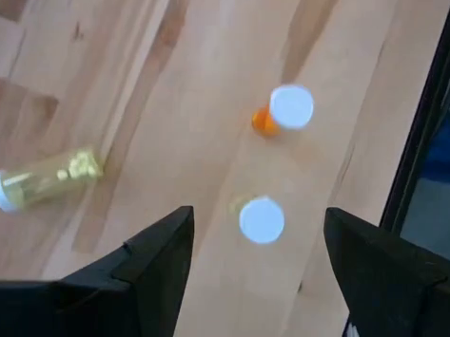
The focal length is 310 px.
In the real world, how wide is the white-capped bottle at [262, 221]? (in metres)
About 0.028 m, judging by the image.

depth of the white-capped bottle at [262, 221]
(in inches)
Somewhere near 7.2 in.

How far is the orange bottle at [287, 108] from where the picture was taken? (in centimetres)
18.8 cm or so.

